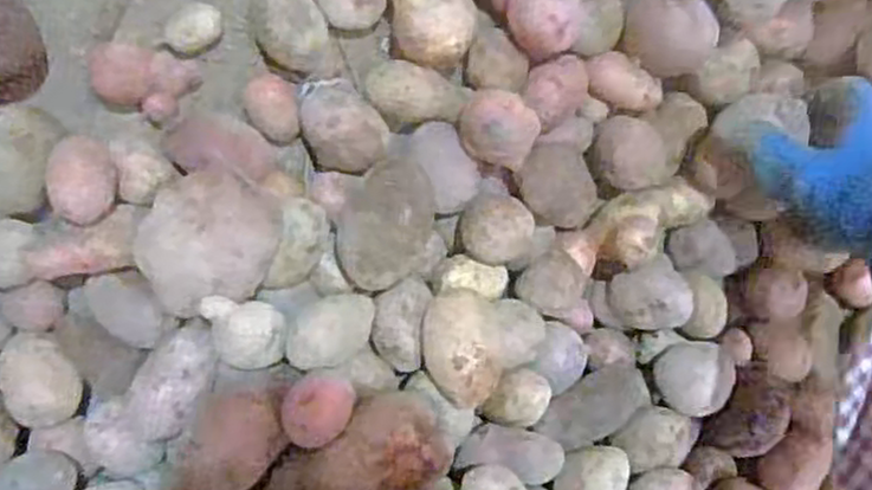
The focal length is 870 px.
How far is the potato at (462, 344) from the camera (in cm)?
45.2
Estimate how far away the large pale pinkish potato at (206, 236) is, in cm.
42.6
